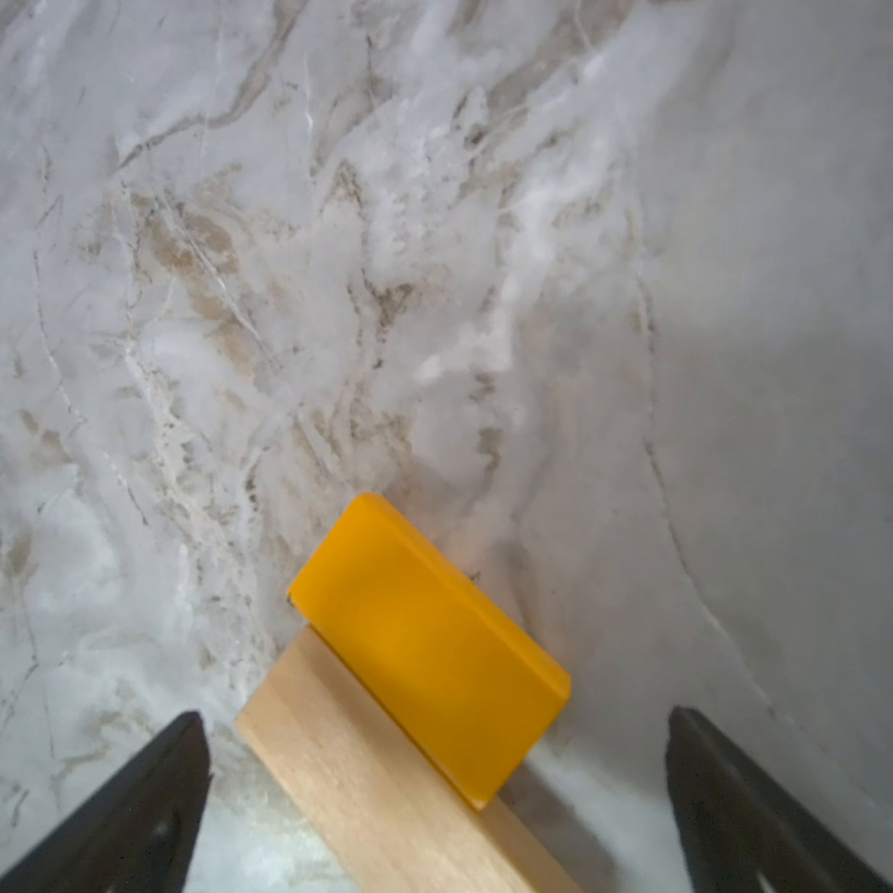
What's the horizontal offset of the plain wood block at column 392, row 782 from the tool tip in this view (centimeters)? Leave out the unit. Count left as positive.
1.0

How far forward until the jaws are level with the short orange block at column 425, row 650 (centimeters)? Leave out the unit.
1.4

